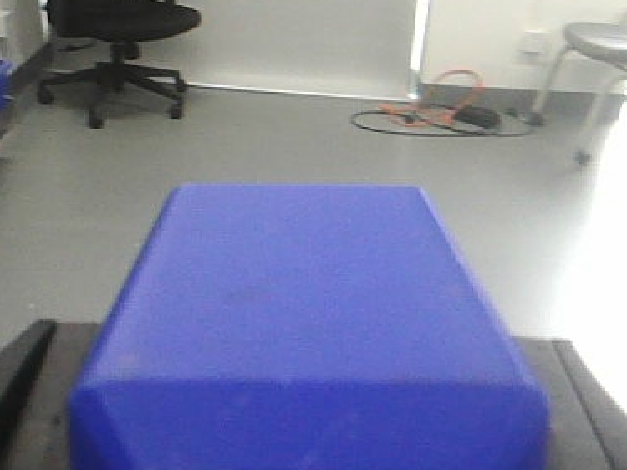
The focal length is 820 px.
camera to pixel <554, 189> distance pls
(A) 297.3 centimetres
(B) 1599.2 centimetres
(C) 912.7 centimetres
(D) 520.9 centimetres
(A)
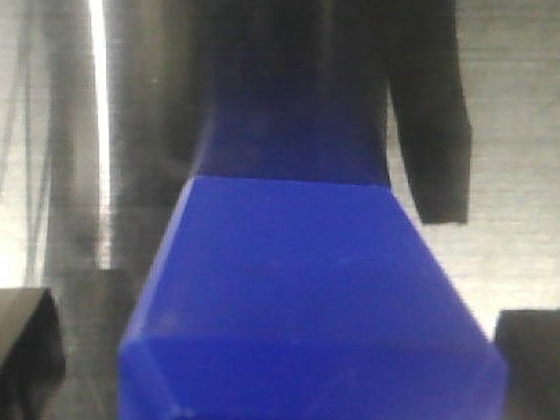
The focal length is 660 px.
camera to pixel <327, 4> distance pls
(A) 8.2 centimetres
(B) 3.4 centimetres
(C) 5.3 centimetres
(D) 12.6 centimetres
(D)
